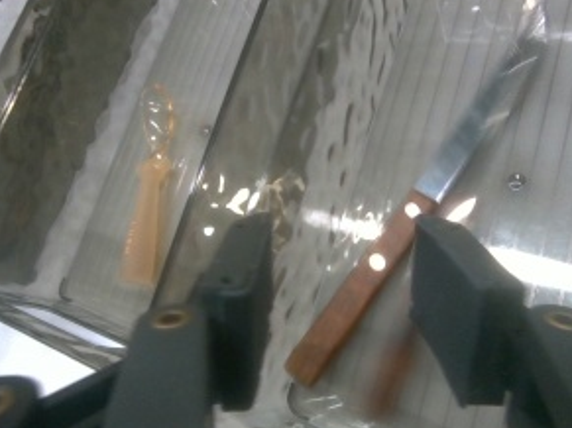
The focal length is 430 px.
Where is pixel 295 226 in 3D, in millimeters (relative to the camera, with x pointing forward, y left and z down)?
(176, -4, 5)

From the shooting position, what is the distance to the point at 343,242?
211 mm

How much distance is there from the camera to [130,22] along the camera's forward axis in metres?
0.311

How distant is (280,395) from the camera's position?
19.9cm

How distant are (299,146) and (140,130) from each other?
0.178 meters

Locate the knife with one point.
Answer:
(384, 254)

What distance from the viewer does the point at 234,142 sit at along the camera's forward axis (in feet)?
0.584

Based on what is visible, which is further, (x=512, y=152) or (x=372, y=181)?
(x=372, y=181)

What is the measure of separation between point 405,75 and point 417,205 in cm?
7.7

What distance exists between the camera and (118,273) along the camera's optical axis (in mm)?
271

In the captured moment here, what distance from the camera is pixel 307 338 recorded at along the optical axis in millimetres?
190

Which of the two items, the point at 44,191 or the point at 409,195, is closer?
the point at 409,195

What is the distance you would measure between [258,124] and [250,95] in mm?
14

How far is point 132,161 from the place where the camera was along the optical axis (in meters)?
0.298

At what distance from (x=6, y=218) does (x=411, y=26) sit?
0.835 ft

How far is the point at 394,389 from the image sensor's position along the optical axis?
7.13 inches

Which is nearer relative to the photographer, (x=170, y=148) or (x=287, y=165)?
(x=287, y=165)

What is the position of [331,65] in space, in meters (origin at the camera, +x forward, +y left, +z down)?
(0.175, -0.019, -0.061)
